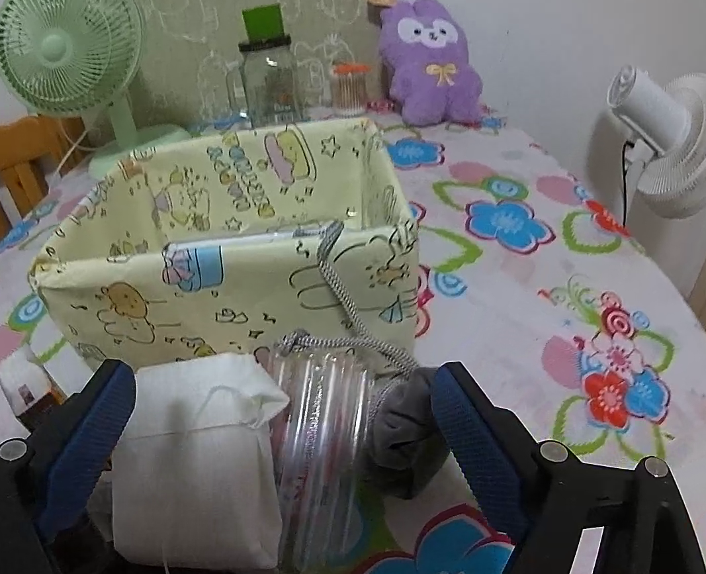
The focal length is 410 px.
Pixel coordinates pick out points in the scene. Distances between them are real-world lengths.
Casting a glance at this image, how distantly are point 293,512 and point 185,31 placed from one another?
2.218 ft

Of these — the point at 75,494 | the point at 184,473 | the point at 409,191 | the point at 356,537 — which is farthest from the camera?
the point at 409,191

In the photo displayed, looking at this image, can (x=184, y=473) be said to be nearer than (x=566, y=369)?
Yes

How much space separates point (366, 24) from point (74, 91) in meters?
0.453

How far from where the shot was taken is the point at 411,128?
521 millimetres

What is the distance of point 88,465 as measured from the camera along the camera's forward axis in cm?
7.2

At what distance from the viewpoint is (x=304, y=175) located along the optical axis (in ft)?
0.960

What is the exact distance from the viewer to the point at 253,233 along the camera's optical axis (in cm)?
31.8

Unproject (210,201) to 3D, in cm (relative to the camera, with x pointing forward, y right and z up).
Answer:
(29.8, -11.0, 6.6)

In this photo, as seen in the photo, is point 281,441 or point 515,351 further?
point 515,351

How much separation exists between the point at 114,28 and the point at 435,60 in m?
0.418

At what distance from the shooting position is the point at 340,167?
0.959ft

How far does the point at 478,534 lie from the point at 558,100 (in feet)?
2.525

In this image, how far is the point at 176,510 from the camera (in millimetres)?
126

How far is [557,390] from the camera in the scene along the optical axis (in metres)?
0.210

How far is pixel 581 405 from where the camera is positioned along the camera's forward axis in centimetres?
20.0

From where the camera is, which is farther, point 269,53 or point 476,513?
point 269,53

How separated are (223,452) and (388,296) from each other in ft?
0.318

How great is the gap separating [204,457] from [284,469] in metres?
0.032

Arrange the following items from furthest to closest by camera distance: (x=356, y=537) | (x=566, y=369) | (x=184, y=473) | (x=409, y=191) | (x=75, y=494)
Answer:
(x=409, y=191) > (x=566, y=369) > (x=356, y=537) > (x=184, y=473) > (x=75, y=494)

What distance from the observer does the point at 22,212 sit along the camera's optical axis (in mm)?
649

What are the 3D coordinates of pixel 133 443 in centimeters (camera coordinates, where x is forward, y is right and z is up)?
(14.1, -8.7, -6.7)

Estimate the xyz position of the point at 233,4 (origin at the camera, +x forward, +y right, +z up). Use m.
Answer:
(0.511, -0.171, 0.446)
